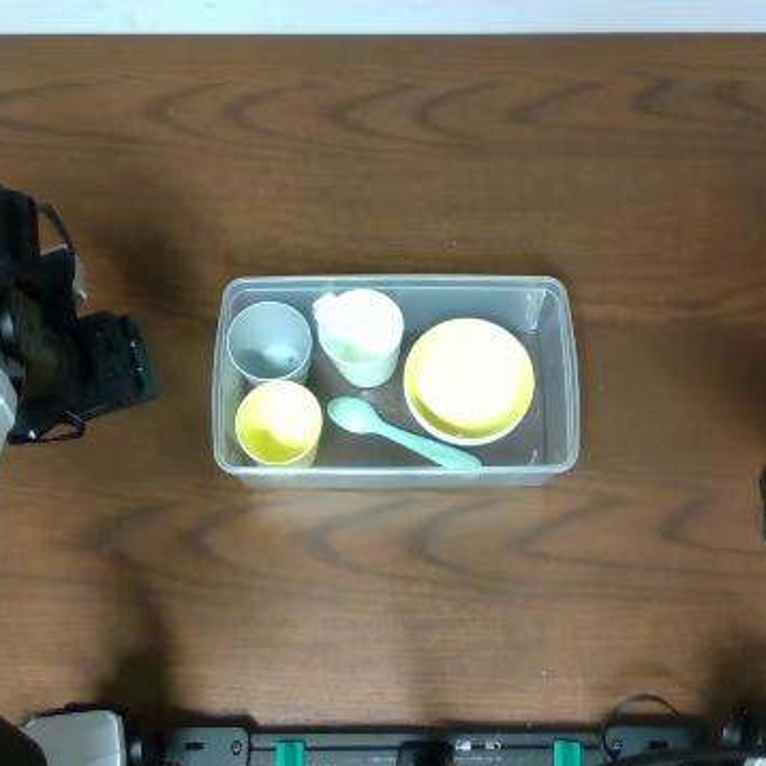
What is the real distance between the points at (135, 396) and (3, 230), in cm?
15.4
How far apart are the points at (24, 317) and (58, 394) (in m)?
0.115
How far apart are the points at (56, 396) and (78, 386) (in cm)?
2.1
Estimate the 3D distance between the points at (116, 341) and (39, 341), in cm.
12.2
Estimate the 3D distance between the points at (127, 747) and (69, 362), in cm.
27.7
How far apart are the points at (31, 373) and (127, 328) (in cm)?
12.6
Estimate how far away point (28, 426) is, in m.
0.688
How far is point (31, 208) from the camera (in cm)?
62.0
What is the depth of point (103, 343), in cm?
69.0
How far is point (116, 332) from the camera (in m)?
0.690
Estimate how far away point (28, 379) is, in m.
0.602
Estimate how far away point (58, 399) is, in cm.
65.5
